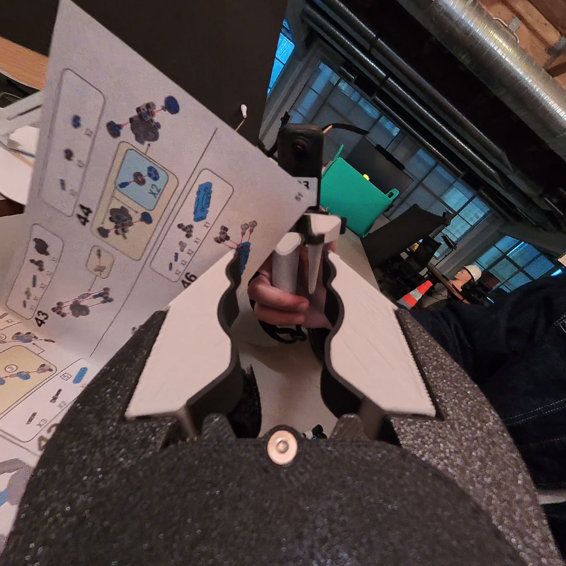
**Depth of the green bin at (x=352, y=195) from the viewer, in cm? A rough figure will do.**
about 141 centimetres

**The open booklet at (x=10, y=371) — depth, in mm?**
about 150 millimetres

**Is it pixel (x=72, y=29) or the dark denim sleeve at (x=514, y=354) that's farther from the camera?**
the dark denim sleeve at (x=514, y=354)

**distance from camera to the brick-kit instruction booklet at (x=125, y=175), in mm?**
about 131 millimetres

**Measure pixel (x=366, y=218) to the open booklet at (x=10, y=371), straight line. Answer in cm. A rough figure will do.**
about 149 centimetres

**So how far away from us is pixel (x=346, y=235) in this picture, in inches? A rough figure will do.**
about 50 inches

